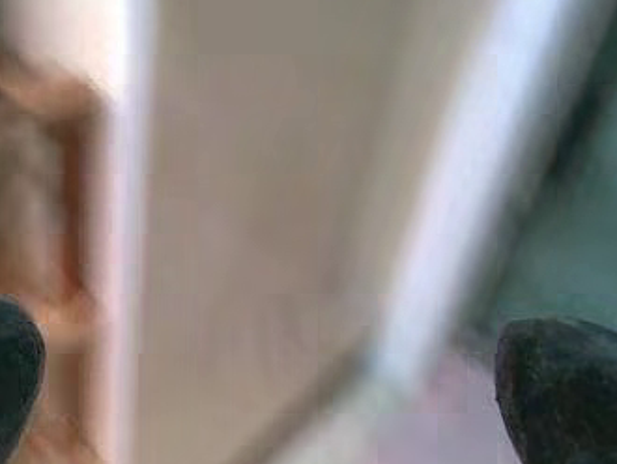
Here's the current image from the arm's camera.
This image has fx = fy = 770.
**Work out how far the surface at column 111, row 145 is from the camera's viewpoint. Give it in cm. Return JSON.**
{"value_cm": 48.7}

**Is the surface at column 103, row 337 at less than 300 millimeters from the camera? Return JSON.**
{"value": false}

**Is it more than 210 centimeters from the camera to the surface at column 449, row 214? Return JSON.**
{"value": false}

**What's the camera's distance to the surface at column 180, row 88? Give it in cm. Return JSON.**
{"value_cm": 49.6}

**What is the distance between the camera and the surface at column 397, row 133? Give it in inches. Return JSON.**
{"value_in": 34.9}

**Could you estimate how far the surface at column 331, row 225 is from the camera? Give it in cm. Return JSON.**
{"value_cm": 86.2}

